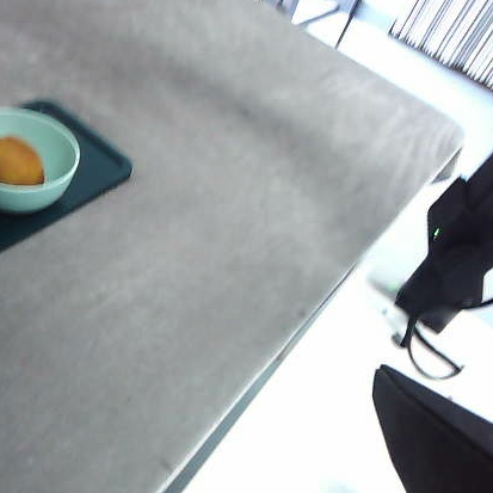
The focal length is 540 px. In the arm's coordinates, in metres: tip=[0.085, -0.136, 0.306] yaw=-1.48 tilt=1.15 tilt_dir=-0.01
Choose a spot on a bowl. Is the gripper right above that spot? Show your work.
Bowl: at (24, 198)
Where the gripper would land: below the picture
Error right in the picture ≈ -0.094 m
Error up in the picture ≈ 0.337 m
Picture right, in the arm's axes = (cos(yaw), sin(yaw)) = (cos(-1.48), sin(-1.48)) = (0.091, -0.996)
Picture up, in the arm's axes = (-sin(yaw), cos(yaw)) = (0.996, 0.091)
Move = error right × picture right + error up × picture up = -0.094 × (0.091, -0.996) + 0.337 × (0.996, 0.091) = (0.327, 0.124) m
Goal = tip + move = (0.085, -0.136) + (0.327, 0.124) = (0.412, -0.012) m
Length of the move = √(0.327² + 0.124²) = 0.350 m
Lined up (within 0.02 m)? 0.350 ≥ 0.02, so no
